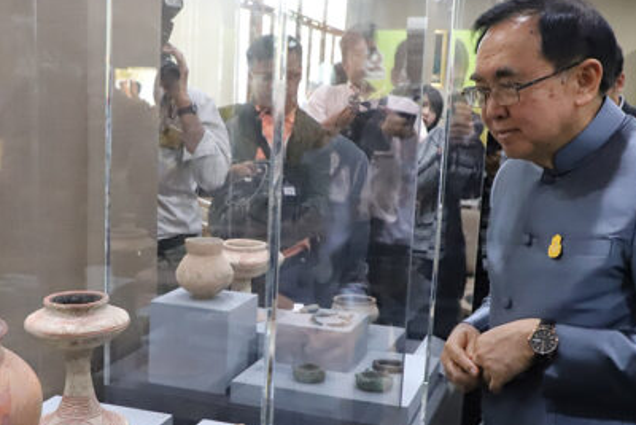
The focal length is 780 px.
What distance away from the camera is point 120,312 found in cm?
150

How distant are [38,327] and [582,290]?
95 centimetres

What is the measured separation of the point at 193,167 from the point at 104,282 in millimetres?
446

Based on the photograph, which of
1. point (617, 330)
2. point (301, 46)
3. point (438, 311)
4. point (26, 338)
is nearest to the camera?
point (617, 330)

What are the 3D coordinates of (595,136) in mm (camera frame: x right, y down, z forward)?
(439, -119, 1286)

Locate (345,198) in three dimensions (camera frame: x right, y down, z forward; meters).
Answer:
(0.06, -0.03, 1.83)

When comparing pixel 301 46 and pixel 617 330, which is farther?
pixel 301 46

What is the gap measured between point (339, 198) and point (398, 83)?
32 centimetres

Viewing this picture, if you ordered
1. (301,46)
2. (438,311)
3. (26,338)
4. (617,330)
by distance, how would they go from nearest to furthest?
(617,330) → (301,46) → (26,338) → (438,311)

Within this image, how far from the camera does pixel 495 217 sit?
148 centimetres

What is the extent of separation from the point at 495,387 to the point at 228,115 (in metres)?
0.75

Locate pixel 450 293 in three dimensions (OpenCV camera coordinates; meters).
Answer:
(0.47, 0.29, 2.82)

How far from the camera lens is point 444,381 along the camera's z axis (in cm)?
215

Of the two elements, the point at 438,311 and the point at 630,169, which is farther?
the point at 438,311

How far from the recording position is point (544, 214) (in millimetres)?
1315

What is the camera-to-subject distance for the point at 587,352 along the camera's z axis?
3.92 ft

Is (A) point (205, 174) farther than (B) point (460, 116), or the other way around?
(B) point (460, 116)

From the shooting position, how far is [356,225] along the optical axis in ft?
6.23

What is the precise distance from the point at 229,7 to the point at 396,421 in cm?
96

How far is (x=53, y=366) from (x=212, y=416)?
1.44ft

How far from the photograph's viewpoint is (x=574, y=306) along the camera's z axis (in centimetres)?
126

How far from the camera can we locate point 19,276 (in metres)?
1.86

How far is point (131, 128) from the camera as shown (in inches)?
74.4
